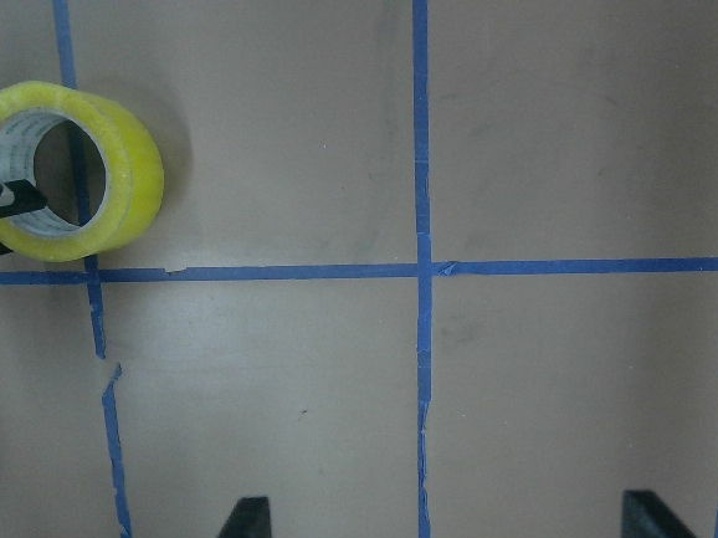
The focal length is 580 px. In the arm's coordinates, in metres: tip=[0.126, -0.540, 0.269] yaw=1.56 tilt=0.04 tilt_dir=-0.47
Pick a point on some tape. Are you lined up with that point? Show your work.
Tape: at (34, 106)
Spot straight below the gripper: (423, 321)
Gap right in the picture ≈ -0.235 m
Gap up in the picture ≈ 0.150 m
Picture right, in the arm's axes = (cos(yaw), sin(yaw)) = (cos(1.56), sin(1.56)) = (0.011, 1.000)
Picture up, in the arm's axes = (-sin(yaw), cos(yaw)) = (-1.000, 0.011)
Move = gap right · picture right + gap up · picture up = -0.235 · (0.011, 1.000) + 0.150 · (-1.000, 0.011) = (-0.153, -0.233) m
New position = tip + move = (0.126, -0.540) + (-0.153, -0.233) = (-0.027, -0.773) m
Distance to move = √((-0.153)² + (-0.233)²) = 0.279 m
Lined up (within 0.02 m)? 0.279 ≥ 0.02, so no
